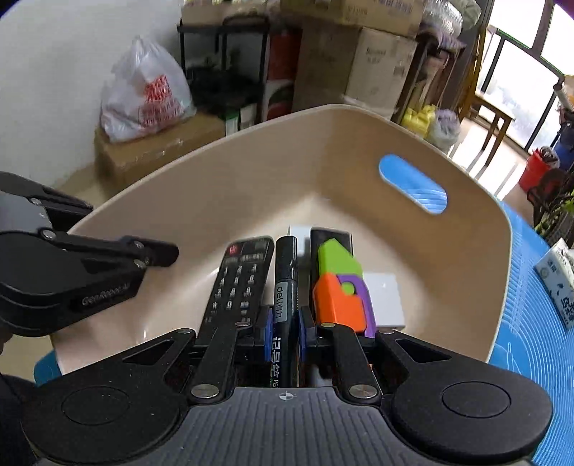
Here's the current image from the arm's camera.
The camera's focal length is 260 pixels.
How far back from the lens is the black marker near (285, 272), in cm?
15.4 cm
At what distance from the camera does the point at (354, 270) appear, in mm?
199 mm
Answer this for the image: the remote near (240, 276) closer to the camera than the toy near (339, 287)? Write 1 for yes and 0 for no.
0
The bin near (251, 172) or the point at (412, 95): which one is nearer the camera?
The bin near (251, 172)
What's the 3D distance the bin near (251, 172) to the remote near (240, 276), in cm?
8.4 cm
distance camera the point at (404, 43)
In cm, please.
67.5 cm
